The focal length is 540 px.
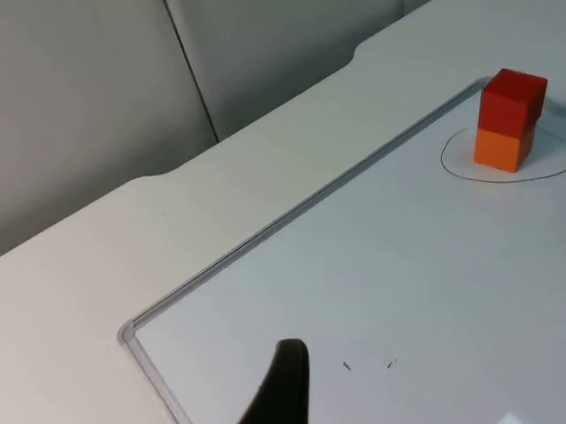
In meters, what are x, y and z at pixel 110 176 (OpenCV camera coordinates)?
(-0.255, -0.066, 0.791)

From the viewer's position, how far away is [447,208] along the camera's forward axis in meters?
0.612

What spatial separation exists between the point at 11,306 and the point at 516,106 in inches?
23.89

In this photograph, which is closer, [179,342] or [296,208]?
[179,342]

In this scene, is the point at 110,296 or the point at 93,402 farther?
the point at 110,296

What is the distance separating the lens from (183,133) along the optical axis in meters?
0.819

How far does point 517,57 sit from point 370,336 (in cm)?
49.8

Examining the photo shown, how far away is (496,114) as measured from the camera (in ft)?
1.922

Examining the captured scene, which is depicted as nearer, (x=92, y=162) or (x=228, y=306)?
(x=228, y=306)

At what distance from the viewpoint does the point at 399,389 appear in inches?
18.98

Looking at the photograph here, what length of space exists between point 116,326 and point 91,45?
0.342 m

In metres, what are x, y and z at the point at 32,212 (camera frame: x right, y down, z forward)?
(-0.350, -0.013, 0.755)

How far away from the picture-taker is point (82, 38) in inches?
25.89

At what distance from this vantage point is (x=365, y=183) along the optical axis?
0.664 m

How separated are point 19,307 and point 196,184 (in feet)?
0.854

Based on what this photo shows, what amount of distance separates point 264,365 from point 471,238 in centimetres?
25.4

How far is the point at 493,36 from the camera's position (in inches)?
32.62

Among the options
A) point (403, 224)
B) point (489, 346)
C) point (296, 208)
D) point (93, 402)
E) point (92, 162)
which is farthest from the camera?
point (92, 162)

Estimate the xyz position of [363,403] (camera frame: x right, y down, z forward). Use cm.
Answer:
(6.8, 16.0, 48.0)

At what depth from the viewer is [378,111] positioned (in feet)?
2.490

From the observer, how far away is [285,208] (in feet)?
2.185

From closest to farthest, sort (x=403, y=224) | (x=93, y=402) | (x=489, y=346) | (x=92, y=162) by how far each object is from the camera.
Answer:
(x=489, y=346), (x=93, y=402), (x=403, y=224), (x=92, y=162)

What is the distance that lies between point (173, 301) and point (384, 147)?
32.6 centimetres
